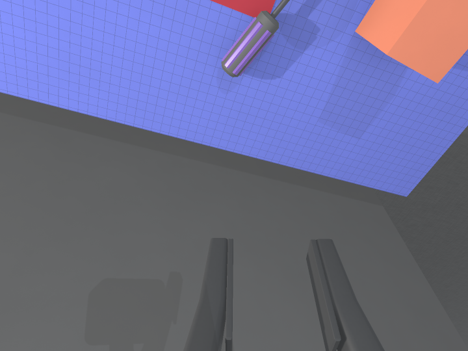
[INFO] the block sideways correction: right: 12.6 cm
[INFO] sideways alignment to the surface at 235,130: left: 1.4 cm
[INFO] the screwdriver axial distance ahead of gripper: 22.4 cm
